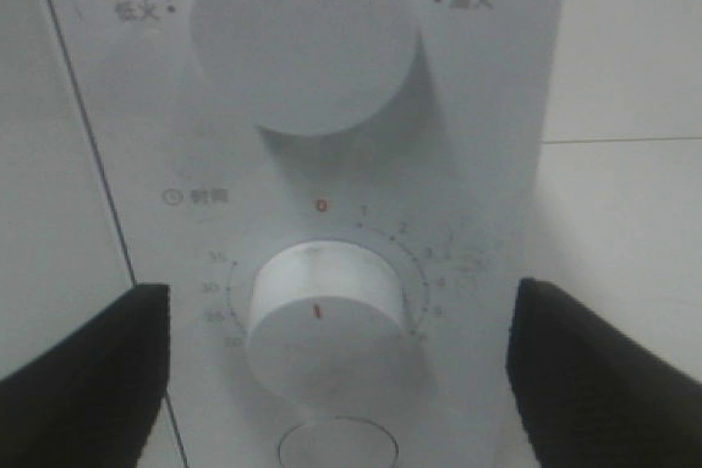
**Question:** Picture a shutter sliding down over the image from the top. Which gets covered first: the round button at <338, 453> or the power knob at <305, 20>?
**Answer:** The power knob

**Question:** Pulled directly away from the camera, would the round button at <338, 453> lead the way ahead of the power knob at <305, 20>?
**Answer:** Yes

**Question:** In pixel coordinates where y counts downward from the top row, which of the power knob at <305, 20> or the round button at <338, 453> has the smaller y value?
**Answer:** The power knob

**Question:** Relative to the round button at <338, 453>, does the power knob at <305, 20> belong to the background or the foreground of the shot?
**Answer:** The foreground

